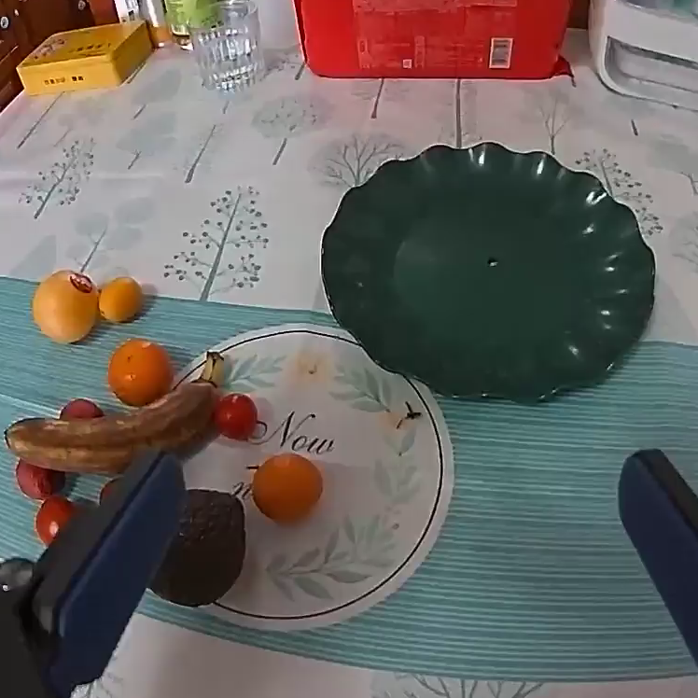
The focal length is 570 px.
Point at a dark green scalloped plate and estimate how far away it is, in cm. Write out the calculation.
Location: (480, 272)
Opposite edges: (322, 258), (653, 284)
Span in pixels = √((653 - 322)² + (284 - 258)²) = 332 px
Physical span ≈ 23.9 cm
Depth = focal length · physical span / span in pixels = 570 · 23.9 / 332 = 41.0 cm
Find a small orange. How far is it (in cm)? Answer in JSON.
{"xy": [137, 365], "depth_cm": 33.9}
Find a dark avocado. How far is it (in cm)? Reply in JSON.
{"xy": [200, 566], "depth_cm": 25.1}
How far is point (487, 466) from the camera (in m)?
0.330
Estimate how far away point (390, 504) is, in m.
0.317
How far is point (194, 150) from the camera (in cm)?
53.3
